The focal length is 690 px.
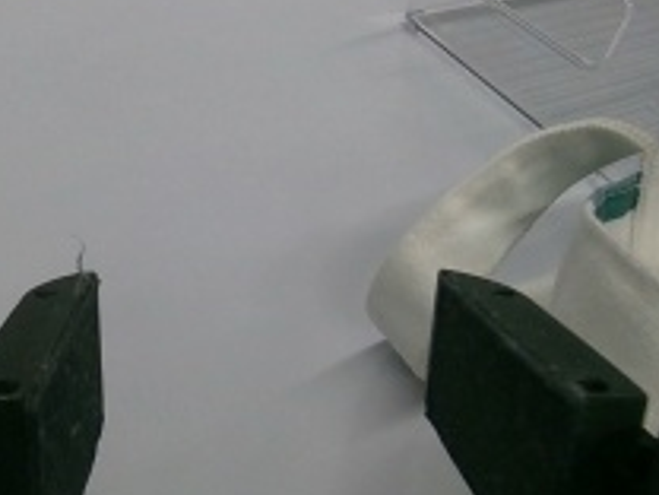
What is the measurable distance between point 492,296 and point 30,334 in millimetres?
62

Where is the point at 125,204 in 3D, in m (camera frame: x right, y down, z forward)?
(-0.076, -0.016, 0.248)

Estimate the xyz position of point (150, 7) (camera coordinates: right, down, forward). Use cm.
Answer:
(-9.3, -12.4, 35.2)

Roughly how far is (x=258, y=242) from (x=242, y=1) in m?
0.180

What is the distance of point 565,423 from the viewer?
77mm

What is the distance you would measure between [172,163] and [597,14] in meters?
0.175

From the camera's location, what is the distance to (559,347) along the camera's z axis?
0.087 metres

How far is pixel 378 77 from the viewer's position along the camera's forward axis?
33.5 centimetres

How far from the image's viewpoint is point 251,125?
0.294m

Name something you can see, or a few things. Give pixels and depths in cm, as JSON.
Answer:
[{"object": "box", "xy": [619, 33], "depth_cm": 28.2}]

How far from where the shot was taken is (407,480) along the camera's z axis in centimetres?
19.2

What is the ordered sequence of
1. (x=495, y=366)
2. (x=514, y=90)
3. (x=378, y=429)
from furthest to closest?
1. (x=514, y=90)
2. (x=378, y=429)
3. (x=495, y=366)

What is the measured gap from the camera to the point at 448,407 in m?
0.101

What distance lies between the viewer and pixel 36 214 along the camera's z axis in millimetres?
237

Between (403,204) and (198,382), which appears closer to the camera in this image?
(198,382)

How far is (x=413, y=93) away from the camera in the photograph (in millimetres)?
329

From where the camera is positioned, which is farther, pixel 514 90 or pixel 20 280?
pixel 514 90
